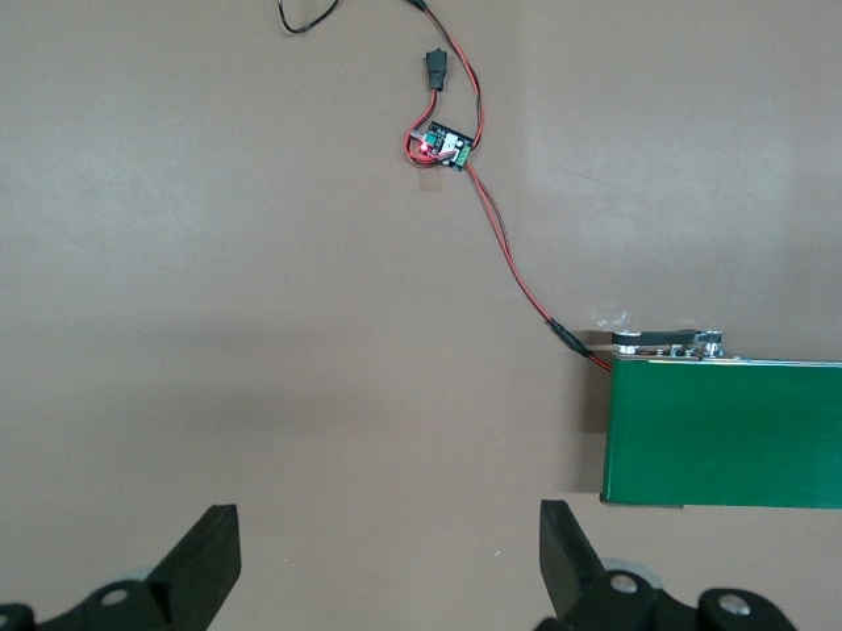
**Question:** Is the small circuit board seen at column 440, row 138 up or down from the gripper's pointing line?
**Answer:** up

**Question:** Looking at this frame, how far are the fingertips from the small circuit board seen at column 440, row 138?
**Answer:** about 44.1 centimeters

